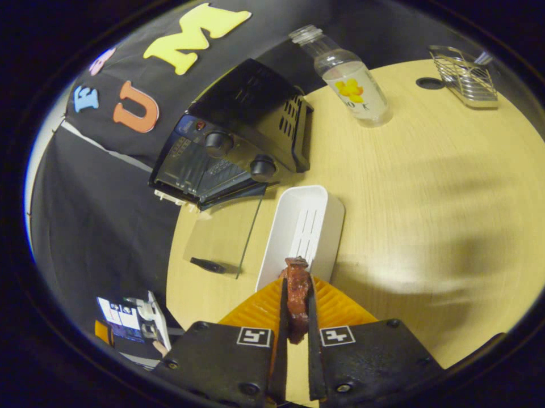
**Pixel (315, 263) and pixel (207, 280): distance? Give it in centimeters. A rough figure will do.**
34 cm

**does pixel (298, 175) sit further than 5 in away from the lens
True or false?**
true

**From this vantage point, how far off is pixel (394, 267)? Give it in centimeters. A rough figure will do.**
14 cm

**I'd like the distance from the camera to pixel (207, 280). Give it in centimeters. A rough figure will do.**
39 cm

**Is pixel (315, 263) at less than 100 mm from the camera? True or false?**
false

